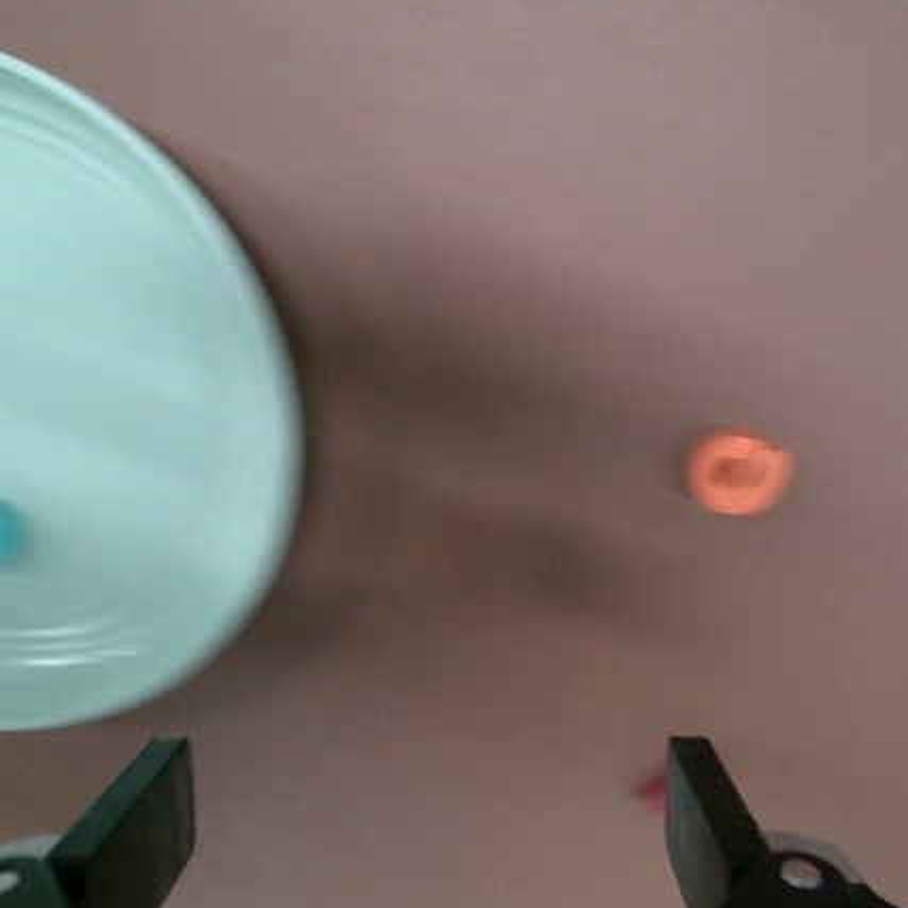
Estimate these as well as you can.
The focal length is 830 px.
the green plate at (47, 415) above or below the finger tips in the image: above
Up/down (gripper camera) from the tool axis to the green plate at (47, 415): up
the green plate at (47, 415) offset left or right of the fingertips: 12.0 cm left
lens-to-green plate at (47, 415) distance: 24.5 cm
